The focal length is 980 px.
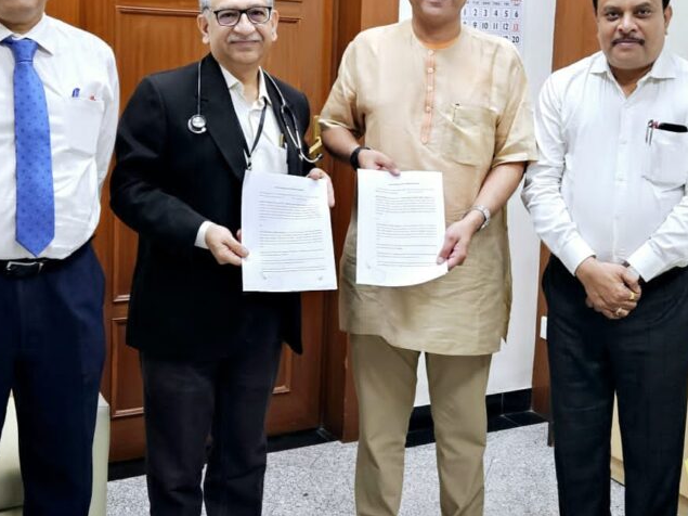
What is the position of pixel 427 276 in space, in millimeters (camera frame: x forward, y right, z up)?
(2312, 195, -44)

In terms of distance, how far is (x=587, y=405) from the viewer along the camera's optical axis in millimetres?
2437

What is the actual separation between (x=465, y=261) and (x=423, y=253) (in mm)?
165

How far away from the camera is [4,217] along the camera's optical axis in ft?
6.24

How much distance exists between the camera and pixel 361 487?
8.48 feet

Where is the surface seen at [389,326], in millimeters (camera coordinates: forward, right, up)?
(2450, 113, -170)

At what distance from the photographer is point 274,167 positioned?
2.23 m

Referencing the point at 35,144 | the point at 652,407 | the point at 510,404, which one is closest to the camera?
the point at 35,144

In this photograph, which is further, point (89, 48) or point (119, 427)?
point (119, 427)

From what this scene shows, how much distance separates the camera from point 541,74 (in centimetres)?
373

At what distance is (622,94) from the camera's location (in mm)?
2338

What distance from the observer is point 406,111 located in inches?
94.0

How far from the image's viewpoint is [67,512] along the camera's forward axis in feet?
7.20

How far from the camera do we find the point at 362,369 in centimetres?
254

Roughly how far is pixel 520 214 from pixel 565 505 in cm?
151

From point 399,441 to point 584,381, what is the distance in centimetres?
50

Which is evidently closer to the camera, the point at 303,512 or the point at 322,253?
the point at 322,253

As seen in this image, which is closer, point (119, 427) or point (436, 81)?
point (436, 81)

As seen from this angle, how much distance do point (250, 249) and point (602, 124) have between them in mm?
895

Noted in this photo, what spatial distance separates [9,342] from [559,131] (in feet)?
4.47

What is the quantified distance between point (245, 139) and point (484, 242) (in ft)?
2.18

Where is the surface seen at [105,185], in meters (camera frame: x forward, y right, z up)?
(3.12, -0.76, 0.23)

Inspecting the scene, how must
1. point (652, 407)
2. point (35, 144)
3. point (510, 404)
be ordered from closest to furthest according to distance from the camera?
point (35, 144)
point (652, 407)
point (510, 404)
